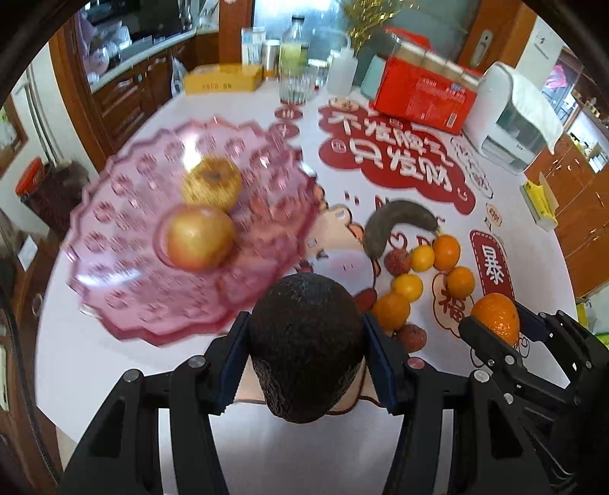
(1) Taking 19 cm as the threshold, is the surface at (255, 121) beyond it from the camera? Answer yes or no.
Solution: Yes.
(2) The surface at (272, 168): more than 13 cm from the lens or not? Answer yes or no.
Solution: Yes.
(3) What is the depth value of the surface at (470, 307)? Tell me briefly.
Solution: That's 25.5 cm.
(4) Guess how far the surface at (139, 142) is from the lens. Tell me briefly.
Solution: 22.9 cm from the camera.
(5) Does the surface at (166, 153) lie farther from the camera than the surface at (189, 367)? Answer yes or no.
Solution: Yes.
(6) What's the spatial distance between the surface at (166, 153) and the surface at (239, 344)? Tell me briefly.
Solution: 28.6 cm or so.
